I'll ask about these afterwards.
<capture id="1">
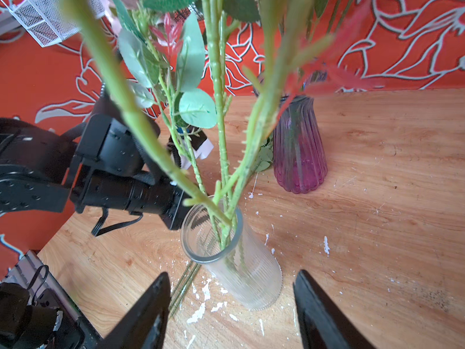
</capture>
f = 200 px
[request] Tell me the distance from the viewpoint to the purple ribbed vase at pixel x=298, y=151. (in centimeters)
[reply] 33.1 centimeters
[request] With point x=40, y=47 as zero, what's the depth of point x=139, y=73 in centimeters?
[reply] -40.1 centimeters
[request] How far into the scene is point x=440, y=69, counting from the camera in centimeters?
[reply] 43.0 centimeters
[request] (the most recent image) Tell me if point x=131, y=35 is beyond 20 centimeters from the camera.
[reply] no
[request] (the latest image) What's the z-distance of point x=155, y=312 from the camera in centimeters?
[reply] 7.7 centimeters
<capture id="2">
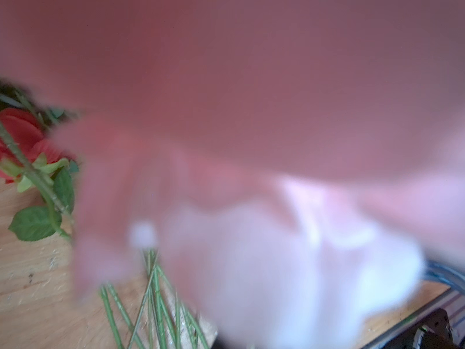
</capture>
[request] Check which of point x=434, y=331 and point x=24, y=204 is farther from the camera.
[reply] point x=434, y=331
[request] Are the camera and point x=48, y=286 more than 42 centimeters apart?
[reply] no
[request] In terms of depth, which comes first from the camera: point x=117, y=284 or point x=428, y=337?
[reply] point x=117, y=284
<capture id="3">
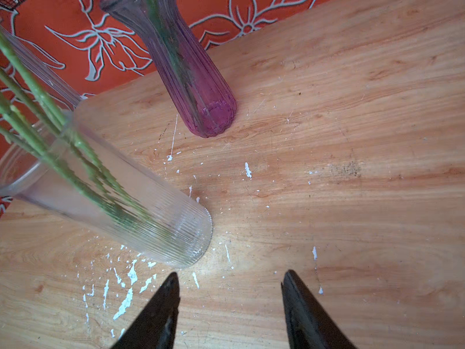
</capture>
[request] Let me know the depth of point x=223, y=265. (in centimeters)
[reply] 24.9 centimeters
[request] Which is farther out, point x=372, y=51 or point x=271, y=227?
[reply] point x=372, y=51
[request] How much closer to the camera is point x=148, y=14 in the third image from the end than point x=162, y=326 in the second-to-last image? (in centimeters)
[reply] 13.8 centimeters
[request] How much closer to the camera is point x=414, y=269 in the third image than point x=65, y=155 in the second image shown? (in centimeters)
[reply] 6.0 centimeters
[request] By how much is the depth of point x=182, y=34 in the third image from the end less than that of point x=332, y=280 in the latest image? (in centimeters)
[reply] 4.9 centimeters
